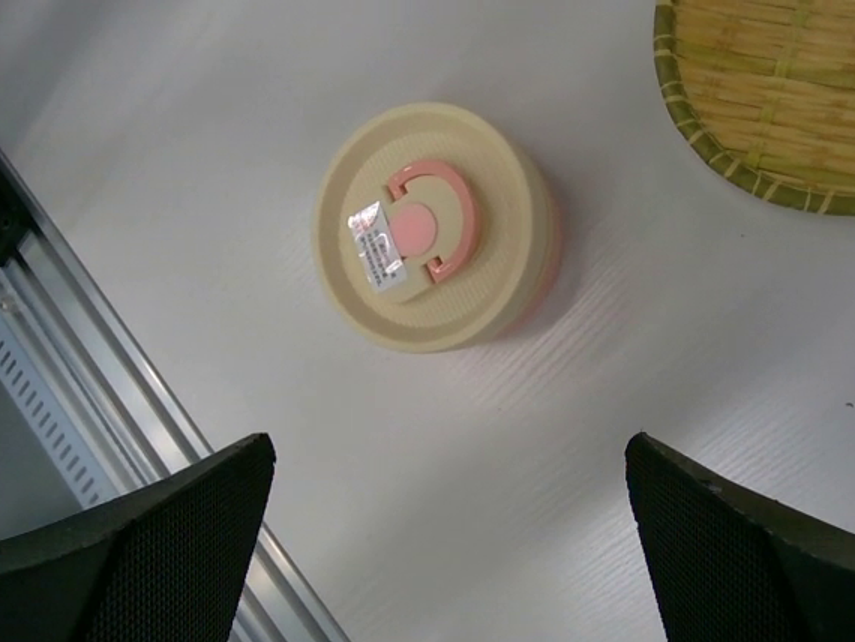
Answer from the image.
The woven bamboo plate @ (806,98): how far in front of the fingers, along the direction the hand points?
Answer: 181 mm
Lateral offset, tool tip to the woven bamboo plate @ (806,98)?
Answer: 161 mm right
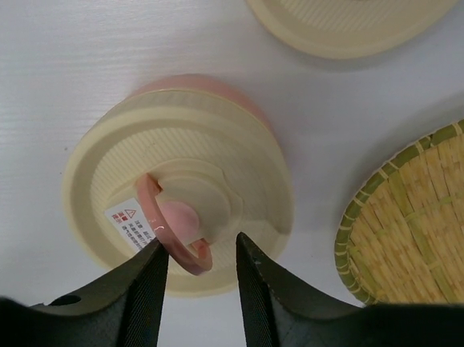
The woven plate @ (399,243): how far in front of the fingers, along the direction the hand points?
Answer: 38 mm
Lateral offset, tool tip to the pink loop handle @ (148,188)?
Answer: 22 mm left
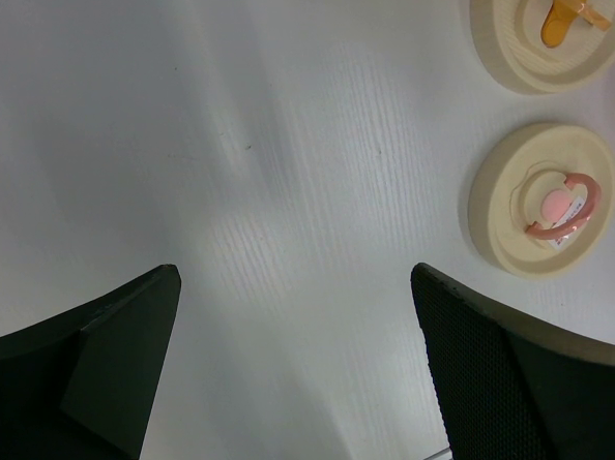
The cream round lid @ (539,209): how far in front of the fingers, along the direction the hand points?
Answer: 113 mm
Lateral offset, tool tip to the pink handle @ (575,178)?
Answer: 201 mm right
